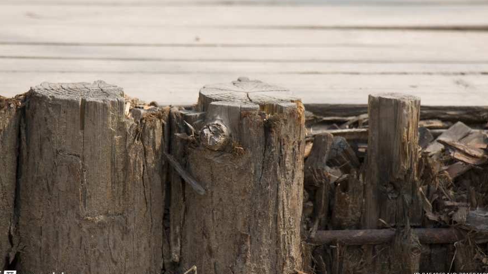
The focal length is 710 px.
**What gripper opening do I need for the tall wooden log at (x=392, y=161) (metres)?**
Approx. 0.058 meters

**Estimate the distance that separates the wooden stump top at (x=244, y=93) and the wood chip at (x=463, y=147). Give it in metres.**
Approx. 0.284 meters

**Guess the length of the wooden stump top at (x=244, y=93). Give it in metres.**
Approx. 0.109 meters

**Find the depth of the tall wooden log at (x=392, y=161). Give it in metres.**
Approx. 0.834 meters

